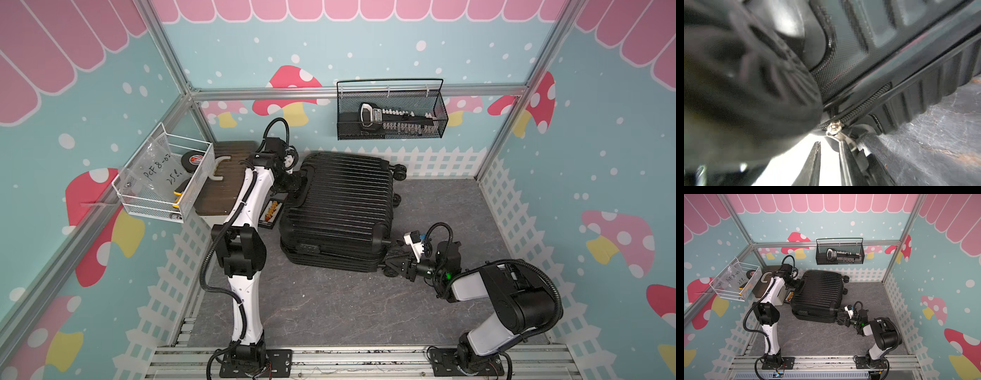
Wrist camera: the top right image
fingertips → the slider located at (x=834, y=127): 2 centimeters
